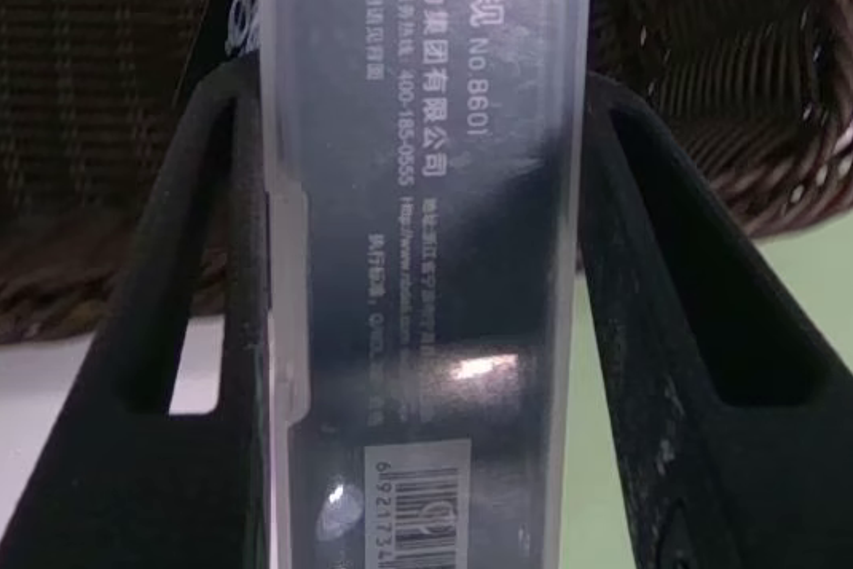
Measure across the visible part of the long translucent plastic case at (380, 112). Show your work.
True size ≈ 4.3 cm
Opposite edges: (263, 107), (580, 121)
Apparent size = √((580 − 263)² + (121 − 107)²) = 317 px
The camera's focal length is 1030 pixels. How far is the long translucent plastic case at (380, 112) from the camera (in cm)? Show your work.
Depth = focal length × true size ÷ apparent size = 1030 × 4.3 ÷ 317 = 14.0 cm
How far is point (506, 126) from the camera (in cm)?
13.8
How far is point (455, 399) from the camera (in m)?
0.15
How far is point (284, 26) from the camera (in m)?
0.13
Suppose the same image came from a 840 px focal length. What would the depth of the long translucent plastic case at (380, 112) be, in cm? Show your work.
Depth = focal length × true size ÷ apparent size = 840 × 4.3 ÷ 317 = 11.4 cm
